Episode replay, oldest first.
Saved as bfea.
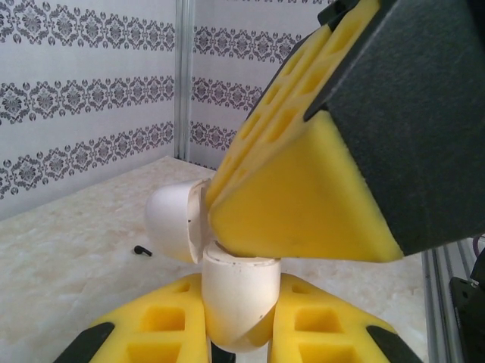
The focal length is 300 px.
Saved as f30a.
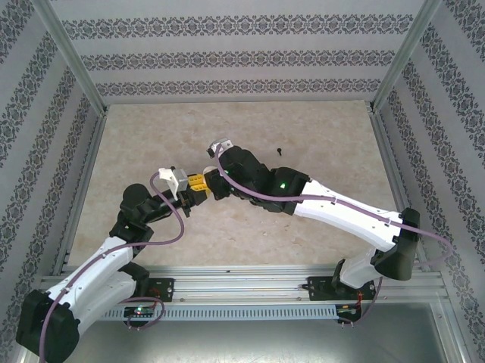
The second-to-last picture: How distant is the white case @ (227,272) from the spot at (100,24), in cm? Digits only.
72.8
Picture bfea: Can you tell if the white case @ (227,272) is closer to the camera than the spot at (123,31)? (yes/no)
Yes.
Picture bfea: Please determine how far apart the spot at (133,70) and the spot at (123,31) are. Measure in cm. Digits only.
9.0
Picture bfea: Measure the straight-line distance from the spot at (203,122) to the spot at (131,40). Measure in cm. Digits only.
30.1
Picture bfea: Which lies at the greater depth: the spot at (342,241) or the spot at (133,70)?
spot at (133,70)
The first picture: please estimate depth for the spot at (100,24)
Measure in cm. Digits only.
62.9
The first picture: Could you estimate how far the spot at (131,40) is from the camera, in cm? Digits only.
70.9
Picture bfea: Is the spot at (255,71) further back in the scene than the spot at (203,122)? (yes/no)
No.
